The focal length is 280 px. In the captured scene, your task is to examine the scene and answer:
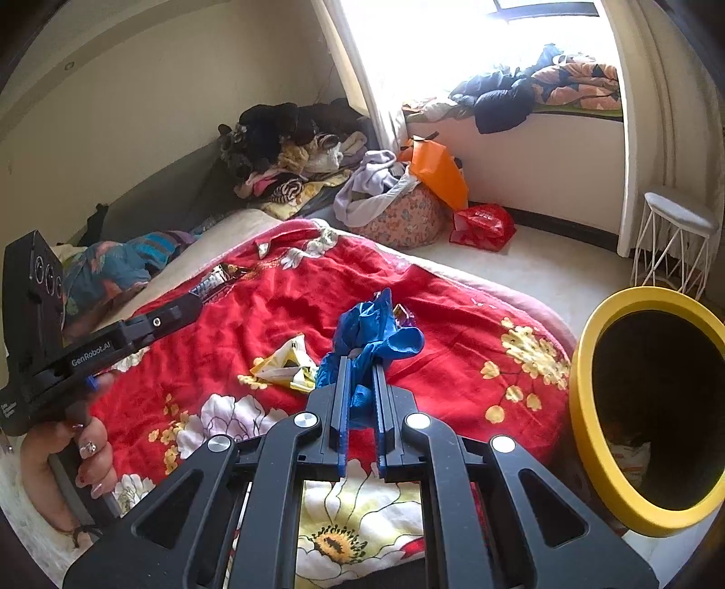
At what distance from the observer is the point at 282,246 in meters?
0.66

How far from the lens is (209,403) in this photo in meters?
0.27

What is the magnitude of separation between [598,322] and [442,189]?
4.335 feet

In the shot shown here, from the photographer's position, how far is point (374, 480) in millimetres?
184

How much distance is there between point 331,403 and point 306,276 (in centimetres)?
38.0

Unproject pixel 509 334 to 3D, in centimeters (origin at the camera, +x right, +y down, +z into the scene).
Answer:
(14.7, 3.6, 24.6)

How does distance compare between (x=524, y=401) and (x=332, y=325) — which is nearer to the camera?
(x=524, y=401)

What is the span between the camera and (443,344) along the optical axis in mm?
276

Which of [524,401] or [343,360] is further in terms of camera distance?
[524,401]

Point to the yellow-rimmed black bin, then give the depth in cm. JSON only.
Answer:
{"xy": [585, 408], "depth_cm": 14.3}

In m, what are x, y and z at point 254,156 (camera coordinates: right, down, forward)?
(-0.659, -0.868, 1.474)

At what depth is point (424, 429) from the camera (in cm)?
7.5

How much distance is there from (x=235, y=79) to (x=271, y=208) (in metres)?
1.53

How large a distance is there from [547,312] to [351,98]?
1901 millimetres

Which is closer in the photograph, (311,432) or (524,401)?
(311,432)

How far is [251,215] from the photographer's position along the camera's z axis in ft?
4.46

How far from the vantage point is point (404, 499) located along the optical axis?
6.39 inches

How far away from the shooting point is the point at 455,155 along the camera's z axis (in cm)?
143.7
